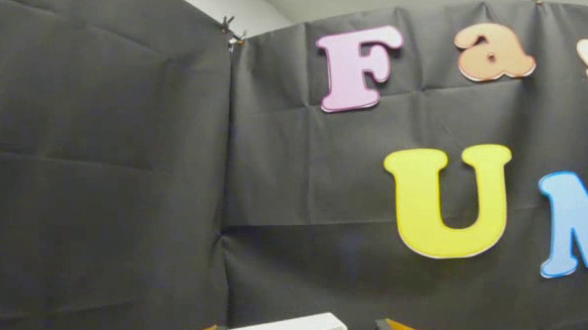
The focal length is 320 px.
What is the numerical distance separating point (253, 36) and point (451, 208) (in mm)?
1162

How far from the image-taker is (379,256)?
78.6 centimetres

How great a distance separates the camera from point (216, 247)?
3.249 feet

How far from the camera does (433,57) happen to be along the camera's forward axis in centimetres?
89.1

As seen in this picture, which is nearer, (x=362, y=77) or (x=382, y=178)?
(x=382, y=178)

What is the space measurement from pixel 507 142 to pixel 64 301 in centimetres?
121.5

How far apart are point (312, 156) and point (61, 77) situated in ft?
2.523

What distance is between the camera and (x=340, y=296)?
2.598ft

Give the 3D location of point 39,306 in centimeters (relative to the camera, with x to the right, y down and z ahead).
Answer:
(-57.7, 34.3, 46.6)

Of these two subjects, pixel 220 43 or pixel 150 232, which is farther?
pixel 220 43

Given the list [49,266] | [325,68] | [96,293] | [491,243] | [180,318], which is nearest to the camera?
[49,266]

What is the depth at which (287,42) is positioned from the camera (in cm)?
117.5

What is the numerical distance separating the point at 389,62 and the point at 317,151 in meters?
0.409

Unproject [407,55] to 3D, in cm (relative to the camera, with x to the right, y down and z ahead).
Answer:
(36.5, -41.0, 93.4)

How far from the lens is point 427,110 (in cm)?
85.1

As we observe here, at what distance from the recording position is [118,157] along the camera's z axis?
75.8 cm

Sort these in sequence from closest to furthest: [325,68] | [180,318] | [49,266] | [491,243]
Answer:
[49,266]
[491,243]
[180,318]
[325,68]

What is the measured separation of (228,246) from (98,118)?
0.604 metres

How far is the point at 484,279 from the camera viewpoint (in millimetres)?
654

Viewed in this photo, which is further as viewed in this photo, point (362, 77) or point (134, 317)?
point (362, 77)

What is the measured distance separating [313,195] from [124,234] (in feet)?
1.795

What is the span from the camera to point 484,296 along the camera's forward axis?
2.099 ft

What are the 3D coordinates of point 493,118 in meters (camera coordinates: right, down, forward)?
(0.559, -0.161, 0.759)
